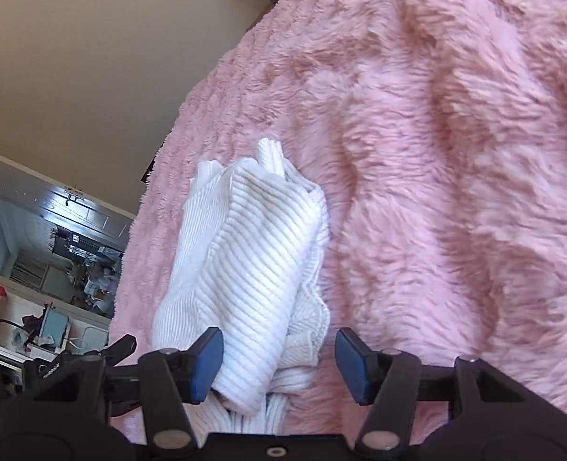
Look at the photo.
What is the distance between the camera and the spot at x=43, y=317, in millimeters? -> The camera sees the spot at x=43, y=317 at a depth of 1781 millimeters.
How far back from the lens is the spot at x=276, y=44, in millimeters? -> From where the picture was taken, the spot at x=276, y=44 is about 478 millimeters away.
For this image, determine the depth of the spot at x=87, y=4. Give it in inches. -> Seen from the camera, the spot at x=87, y=4 lies at a depth of 53.1 inches.
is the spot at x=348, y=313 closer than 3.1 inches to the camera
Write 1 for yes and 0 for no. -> 0
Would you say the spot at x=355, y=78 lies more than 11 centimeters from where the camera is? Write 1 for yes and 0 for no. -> 1
